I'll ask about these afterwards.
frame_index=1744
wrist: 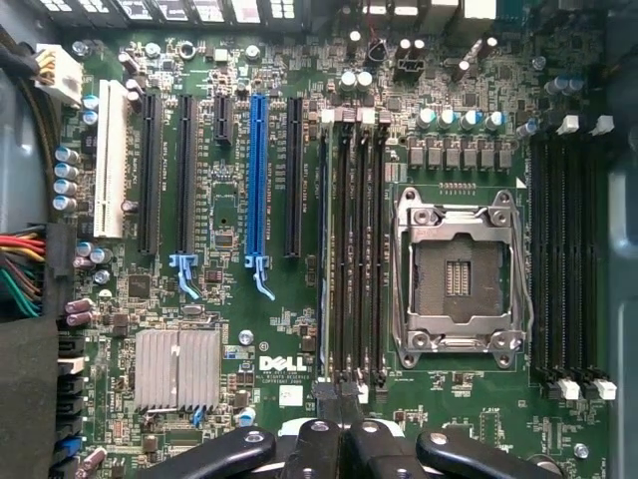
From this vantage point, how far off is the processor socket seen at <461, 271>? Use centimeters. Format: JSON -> {"estimate_cm": 22.9}
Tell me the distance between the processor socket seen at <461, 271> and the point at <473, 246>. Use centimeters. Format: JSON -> {"estimate_cm": 1.6}
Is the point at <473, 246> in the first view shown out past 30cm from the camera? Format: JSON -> {"estimate": false}
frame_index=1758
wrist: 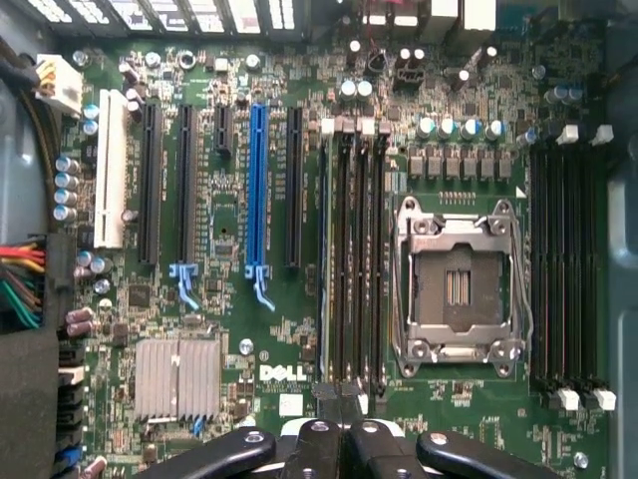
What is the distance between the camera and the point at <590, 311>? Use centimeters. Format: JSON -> {"estimate_cm": 23.0}
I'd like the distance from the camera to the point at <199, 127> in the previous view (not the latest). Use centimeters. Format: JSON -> {"estimate_cm": 23.1}
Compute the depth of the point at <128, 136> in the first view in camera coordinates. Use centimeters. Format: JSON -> {"estimate_cm": 22.8}
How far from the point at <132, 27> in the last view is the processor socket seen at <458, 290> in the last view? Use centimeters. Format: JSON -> {"estimate_cm": 24.3}
